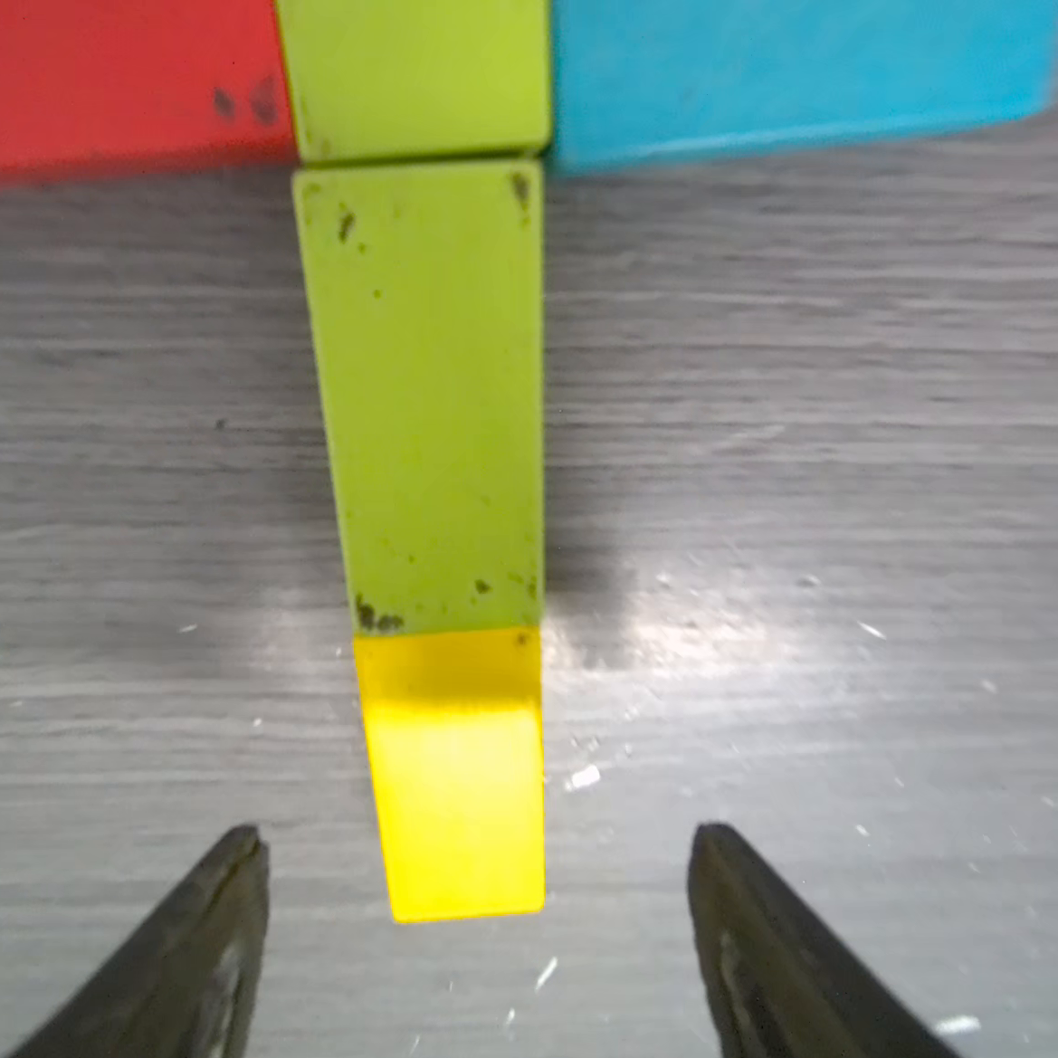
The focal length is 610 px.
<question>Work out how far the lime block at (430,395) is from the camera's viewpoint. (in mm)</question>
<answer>82</answer>
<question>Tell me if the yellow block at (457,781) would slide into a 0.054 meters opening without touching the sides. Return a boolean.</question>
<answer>True</answer>
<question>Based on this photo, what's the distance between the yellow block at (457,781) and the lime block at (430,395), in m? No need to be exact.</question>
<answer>0.06</answer>
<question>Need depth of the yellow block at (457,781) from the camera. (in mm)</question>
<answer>103</answer>
